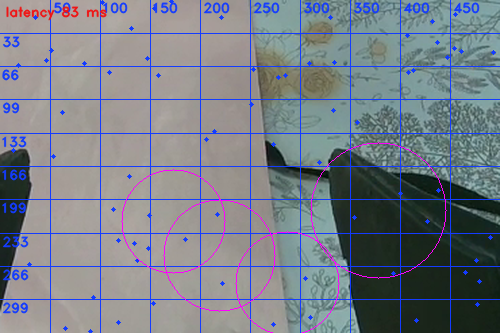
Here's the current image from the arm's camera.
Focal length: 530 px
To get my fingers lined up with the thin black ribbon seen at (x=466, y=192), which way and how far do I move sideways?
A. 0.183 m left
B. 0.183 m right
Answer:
B
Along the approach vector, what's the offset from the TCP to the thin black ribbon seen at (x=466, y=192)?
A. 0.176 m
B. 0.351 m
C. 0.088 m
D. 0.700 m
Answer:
C
